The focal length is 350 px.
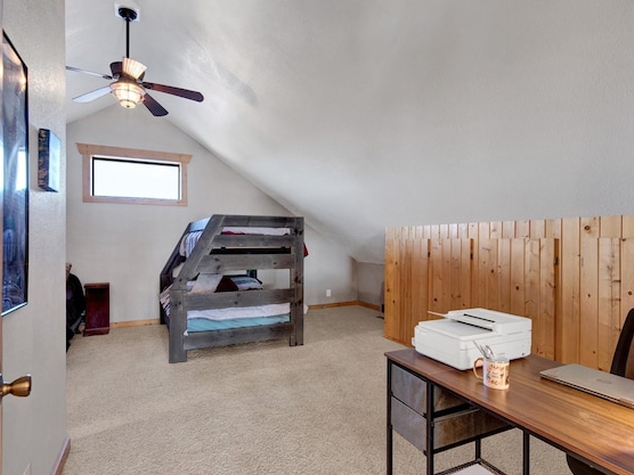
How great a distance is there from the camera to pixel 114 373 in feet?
10.1

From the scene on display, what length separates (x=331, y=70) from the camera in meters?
2.50

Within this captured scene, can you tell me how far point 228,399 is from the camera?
258 cm

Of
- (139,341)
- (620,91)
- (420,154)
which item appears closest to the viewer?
(620,91)

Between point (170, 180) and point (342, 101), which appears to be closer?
point (342, 101)

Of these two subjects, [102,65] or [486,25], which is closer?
[486,25]

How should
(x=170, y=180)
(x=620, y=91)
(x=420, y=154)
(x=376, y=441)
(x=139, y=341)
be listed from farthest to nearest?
(x=170, y=180)
(x=139, y=341)
(x=420, y=154)
(x=376, y=441)
(x=620, y=91)

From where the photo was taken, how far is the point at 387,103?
8.13ft

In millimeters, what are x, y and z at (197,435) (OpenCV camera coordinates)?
(-715, 1192, 2099)

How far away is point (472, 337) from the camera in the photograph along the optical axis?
1.33m

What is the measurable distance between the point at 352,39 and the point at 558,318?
2398 mm

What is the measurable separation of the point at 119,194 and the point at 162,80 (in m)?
1.78

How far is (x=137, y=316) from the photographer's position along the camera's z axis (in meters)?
4.82

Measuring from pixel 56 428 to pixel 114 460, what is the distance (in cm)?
35

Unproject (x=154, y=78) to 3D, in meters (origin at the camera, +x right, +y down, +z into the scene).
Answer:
(-1.78, -1.75, 3.90)

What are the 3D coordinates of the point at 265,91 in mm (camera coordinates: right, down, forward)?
(-462, -1296, 3157)

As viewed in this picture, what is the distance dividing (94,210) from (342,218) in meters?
3.29

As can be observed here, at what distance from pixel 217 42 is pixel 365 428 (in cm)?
303

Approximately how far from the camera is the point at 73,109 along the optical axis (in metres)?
4.11

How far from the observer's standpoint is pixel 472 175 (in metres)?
2.60

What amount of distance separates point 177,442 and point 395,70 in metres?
2.58

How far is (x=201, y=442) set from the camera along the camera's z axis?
2.03 m

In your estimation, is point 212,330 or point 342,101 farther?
point 212,330
